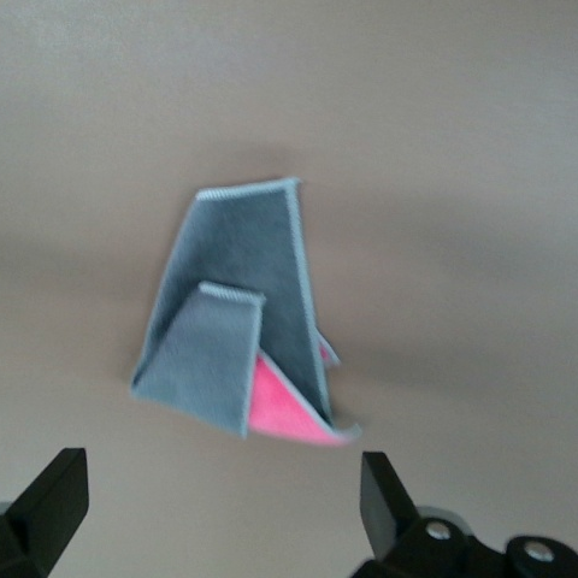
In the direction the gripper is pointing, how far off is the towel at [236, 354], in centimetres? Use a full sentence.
Looking down the gripper's axis, the fingertips are behind the towel at [236, 354] by 15.7 cm.
